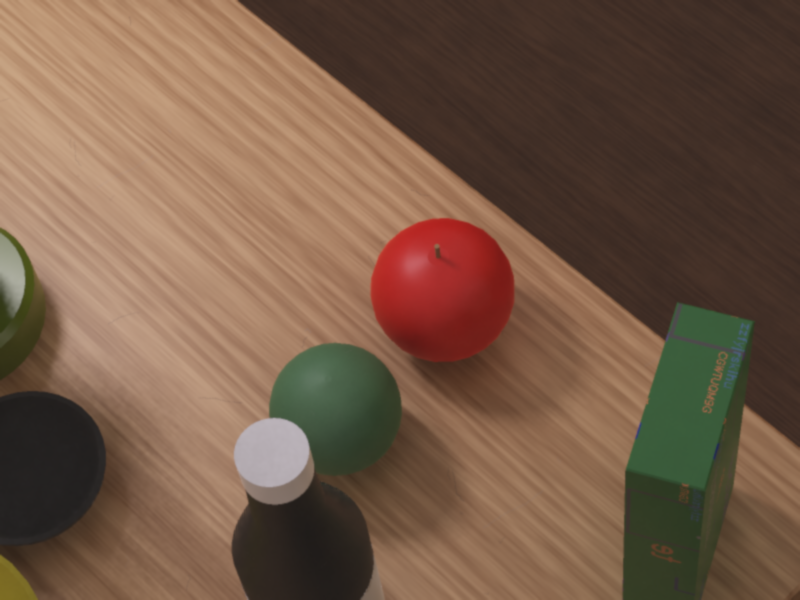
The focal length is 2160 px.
far object the ball @ (339, 405) vs the box @ (685, 456): the ball
depth at the bottle @ (297, 524): 88 centimetres
the box @ (685, 456)–the spot at pixel (635, 87) distance: 108 centimetres
range to the spot at pixel (189, 240): 118 centimetres
